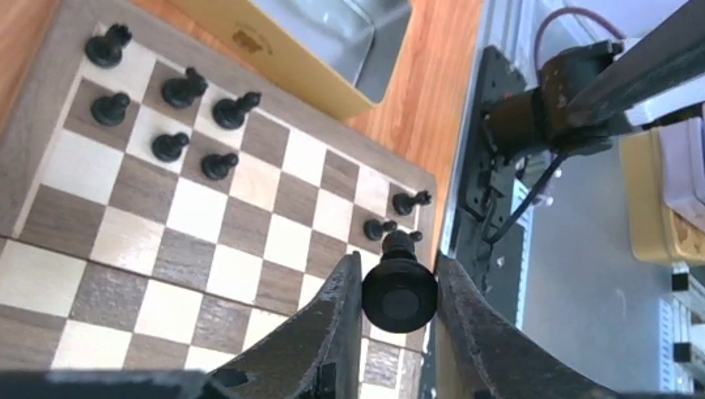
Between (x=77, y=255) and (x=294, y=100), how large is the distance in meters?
0.169

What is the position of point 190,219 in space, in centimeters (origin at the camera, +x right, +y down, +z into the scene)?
(-8.8, 1.1, 32.1)

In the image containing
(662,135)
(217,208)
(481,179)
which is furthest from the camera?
(662,135)

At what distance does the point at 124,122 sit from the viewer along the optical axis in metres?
0.309

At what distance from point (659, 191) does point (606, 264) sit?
137mm

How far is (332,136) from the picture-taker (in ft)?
1.319

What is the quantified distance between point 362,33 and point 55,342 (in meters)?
0.323

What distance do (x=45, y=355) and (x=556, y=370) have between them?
0.835 feet

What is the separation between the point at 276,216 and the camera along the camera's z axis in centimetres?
35.8

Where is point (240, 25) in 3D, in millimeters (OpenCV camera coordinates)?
(-70, -110, 367)

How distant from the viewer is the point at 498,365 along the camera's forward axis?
77 millimetres

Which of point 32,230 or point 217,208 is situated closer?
point 32,230

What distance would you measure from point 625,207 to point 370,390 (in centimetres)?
54.3

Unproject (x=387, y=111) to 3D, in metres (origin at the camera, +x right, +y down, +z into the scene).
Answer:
(0.031, -0.074, 0.482)

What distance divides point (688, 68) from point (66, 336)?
0.272m

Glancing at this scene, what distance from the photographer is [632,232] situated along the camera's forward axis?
2.461 ft

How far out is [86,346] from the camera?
0.276 m

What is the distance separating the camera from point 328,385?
0.233 feet

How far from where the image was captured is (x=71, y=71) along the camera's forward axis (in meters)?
0.297

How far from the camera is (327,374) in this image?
0.075m

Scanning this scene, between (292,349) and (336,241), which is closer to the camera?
(292,349)

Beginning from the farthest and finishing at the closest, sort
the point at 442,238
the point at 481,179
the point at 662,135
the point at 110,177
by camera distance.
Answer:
1. the point at 662,135
2. the point at 481,179
3. the point at 442,238
4. the point at 110,177

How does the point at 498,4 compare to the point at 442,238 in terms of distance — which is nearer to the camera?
the point at 442,238
